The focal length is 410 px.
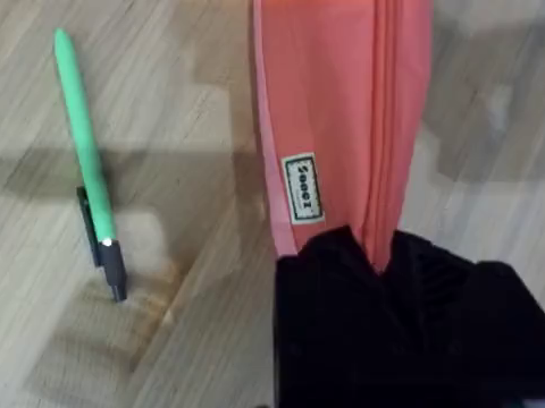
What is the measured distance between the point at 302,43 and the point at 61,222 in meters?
0.155

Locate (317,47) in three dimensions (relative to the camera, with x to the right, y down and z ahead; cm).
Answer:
(2.1, -7.4, 19.5)

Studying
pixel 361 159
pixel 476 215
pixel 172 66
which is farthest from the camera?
pixel 476 215

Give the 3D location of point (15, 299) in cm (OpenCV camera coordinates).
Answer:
(-13.2, 4.9, 21.0)

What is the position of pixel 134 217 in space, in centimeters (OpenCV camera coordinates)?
(-7.7, 0.7, 22.9)

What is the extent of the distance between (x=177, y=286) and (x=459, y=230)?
0.200 m

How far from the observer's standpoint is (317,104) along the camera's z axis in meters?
0.199

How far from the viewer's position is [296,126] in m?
0.208

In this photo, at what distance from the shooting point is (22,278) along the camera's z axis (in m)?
0.211

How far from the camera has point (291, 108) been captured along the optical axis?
209 millimetres

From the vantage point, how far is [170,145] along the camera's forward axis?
236mm

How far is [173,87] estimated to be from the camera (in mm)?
238

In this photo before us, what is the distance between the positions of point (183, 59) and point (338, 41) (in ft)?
0.321

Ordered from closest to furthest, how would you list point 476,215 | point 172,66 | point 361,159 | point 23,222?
point 361,159 < point 23,222 < point 172,66 < point 476,215

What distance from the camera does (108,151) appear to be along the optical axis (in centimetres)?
22.6

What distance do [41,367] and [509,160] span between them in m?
0.336

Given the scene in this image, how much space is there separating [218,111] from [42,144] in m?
0.097

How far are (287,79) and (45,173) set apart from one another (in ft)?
0.445

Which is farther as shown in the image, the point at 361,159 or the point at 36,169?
the point at 36,169

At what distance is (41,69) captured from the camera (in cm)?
21.7

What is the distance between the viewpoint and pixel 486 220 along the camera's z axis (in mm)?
306

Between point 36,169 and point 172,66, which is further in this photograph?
point 172,66

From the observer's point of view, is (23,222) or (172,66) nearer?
(23,222)
